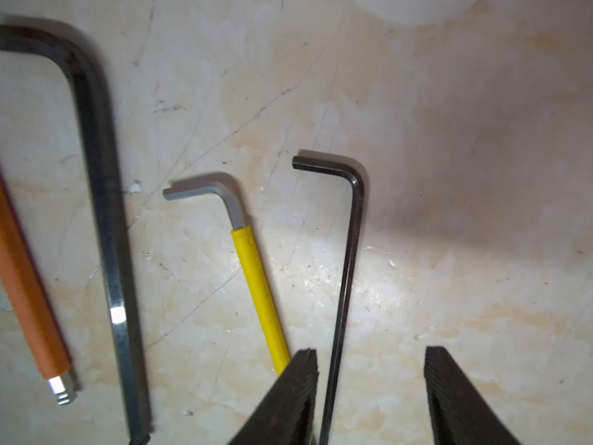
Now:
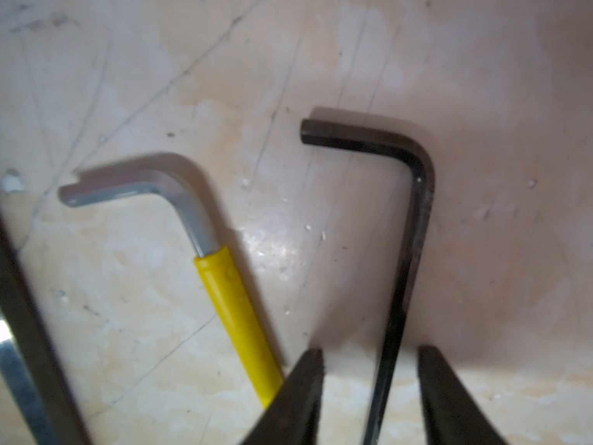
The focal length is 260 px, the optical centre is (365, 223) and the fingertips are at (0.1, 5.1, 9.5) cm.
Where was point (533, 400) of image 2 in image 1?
[445, 340]
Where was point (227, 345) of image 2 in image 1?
[244, 292]
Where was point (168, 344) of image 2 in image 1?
[206, 291]
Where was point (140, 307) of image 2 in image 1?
[193, 265]
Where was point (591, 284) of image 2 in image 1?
[467, 255]
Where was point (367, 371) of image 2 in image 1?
[332, 315]
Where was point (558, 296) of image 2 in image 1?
[448, 263]
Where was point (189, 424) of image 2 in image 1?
[213, 354]
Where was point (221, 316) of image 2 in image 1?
[243, 267]
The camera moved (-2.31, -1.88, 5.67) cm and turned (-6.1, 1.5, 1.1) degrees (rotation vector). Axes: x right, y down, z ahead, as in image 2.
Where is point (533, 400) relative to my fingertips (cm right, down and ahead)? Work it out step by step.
In image 1: (445, 340)
Lens distortion: small
Without the rotation = (445, 340) rotated by (6.1, -1.5, -1.1) degrees = (436, 306)
Disparity in x = 436 - 533 = -97 px
Pixels from centre = 436 - 365 = 71 px
Depth = (focal length * move right - pixels from centre * move ahead) / disparity = (260 * (-2.31) - 71 * 5.67) / (-97) = (-600.6 - 402.57) / (-97) = -1003.17 / (-97) = 10.3 cm
Right of the camera ~ 6.7 cm
Down from the camera ~ 6.6 cm
From the fingertips = (right, down, depth) - fingertips = (6.7, 6.6, 10.3) - (0.1, 5.1, 9.5) = (6.6, 1.5, 0.8) cm
Between the fingers? no
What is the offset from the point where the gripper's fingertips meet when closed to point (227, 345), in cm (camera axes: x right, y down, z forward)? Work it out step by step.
In image 1: (244, 292)
Lens distortion: small
Without the rotation = (244, 292) rotated by (6.1, -1.5, -1.1) degrees = (240, 266)
Disparity in y = 266 - 345 = -79 px
Pixels from centre = 266 - 223 = 43 px
Depth = (focal length * move down - pixels from centre * move ahead) / disparity = (260 * (-1.88) - 43 * 5.67) / (-79) = (-488.8 - 243.81) / (-79) = -732.61 / (-79) = 9.3 cm
Right of the camera ~ -4.9 cm
Down from the camera ~ 4.1 cm
From the fingertips = (right, down, depth) - fingertips = (-4.9, 4.1, 9.3) - (0.1, 5.1, 9.5) = (-5.0, -1.0, -0.2) cm
Between the fingers? no
